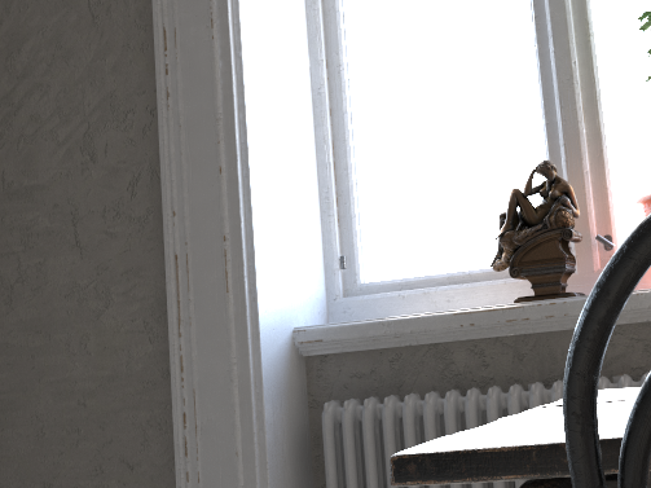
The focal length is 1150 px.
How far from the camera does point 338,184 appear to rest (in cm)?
301

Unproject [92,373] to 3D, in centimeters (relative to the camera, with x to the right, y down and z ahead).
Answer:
(-53, 30, 280)

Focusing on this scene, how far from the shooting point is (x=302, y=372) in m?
2.80

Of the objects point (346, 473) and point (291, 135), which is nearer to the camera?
point (346, 473)

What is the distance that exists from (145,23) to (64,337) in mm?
764

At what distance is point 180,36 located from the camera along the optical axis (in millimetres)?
2732

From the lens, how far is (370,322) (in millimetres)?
2693

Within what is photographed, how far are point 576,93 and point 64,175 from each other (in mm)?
1250

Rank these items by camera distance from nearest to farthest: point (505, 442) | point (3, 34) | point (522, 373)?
1. point (505, 442)
2. point (522, 373)
3. point (3, 34)

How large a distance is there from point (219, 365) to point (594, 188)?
3.17 ft

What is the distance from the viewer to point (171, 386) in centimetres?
267

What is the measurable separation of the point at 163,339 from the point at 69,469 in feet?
1.24

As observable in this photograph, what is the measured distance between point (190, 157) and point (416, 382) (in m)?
0.73

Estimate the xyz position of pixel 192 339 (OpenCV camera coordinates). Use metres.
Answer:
(-0.29, 0.21, 2.66)

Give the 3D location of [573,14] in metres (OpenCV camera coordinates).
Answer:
(0.61, -0.57, 2.77)

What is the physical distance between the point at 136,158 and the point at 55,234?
0.28 metres

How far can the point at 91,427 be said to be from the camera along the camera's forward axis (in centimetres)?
279

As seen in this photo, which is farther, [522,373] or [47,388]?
[47,388]

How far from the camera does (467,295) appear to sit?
9.22ft

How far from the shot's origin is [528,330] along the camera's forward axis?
101 inches

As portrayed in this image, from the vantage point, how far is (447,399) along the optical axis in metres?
2.55

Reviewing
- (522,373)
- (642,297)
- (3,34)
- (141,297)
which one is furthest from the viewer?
(3,34)

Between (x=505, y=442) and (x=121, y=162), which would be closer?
(x=505, y=442)
